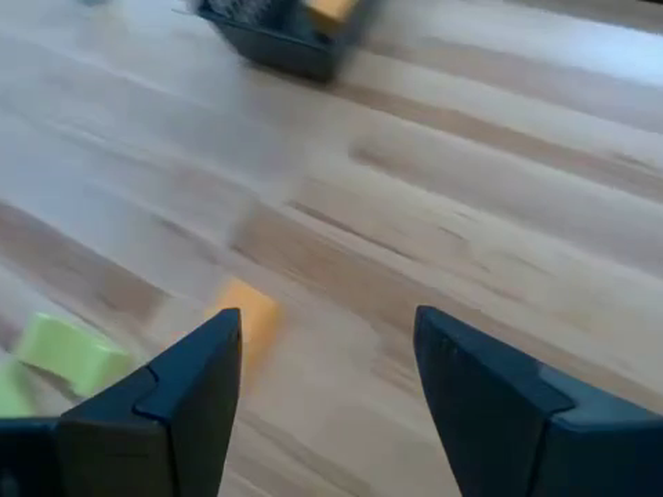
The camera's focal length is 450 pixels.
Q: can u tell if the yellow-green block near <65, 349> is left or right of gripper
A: Left
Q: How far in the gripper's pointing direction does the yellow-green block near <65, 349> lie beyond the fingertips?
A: 14.2 centimeters
